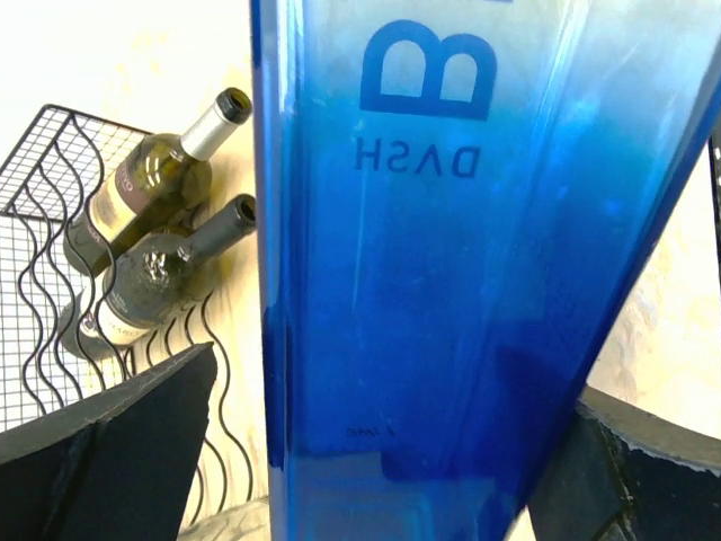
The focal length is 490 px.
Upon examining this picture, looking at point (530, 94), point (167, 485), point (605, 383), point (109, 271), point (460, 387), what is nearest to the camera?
point (530, 94)

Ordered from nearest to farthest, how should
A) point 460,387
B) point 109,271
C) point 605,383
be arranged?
point 460,387 < point 605,383 < point 109,271

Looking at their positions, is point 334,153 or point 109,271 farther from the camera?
point 109,271

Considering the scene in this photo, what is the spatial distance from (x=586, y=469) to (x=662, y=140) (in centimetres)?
6.0

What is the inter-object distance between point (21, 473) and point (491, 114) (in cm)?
7.9

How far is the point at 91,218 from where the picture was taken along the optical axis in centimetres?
48.9

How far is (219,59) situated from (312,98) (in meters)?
0.52

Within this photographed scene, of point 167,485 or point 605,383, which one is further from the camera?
point 605,383

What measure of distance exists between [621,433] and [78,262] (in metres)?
0.57

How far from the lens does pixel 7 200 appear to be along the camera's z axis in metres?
0.51

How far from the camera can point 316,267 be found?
72 millimetres

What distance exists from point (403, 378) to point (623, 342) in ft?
0.70

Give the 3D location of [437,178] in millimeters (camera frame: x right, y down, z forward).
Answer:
(11, -12, 66)

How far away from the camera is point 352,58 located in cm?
5.8

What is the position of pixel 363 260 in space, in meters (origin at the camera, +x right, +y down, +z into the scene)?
(0.001, -0.001, 0.072)

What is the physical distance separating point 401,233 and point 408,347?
2.0 cm

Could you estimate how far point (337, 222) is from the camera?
0.226 ft

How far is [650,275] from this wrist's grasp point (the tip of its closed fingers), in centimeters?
18.2

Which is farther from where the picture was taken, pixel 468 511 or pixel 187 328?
pixel 187 328

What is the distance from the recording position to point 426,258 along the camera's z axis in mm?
71

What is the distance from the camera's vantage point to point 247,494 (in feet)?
1.40

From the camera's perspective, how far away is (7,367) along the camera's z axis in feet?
1.62

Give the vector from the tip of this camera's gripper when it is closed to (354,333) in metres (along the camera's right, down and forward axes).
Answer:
(0.000, -0.016, -0.070)

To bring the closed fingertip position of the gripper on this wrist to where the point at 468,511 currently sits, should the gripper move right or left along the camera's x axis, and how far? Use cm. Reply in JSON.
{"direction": "right", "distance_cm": 2.3}

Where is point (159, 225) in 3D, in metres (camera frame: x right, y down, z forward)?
(-0.190, -0.042, 0.468)

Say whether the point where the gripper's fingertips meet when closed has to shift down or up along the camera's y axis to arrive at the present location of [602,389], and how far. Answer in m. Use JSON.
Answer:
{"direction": "down", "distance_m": 0.039}

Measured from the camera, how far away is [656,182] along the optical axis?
6.5cm
